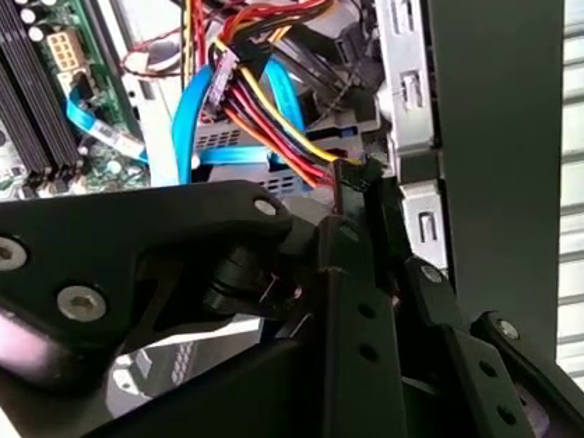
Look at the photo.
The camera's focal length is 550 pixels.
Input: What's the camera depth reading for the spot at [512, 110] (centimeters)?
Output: roughly 15.9 centimeters
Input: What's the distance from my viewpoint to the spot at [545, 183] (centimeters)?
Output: roughly 17.0 centimeters
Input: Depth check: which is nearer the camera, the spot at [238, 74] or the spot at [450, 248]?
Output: the spot at [238, 74]
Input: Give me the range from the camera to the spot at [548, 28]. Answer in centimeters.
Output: roughly 14.7 centimeters
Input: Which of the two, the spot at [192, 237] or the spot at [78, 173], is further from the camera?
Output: the spot at [78, 173]
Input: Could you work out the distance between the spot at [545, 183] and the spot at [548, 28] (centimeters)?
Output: roughly 4.7 centimeters
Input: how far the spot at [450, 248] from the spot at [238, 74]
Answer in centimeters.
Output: roughly 9.0 centimeters
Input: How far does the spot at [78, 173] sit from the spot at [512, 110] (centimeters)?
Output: roughly 25.6 centimeters
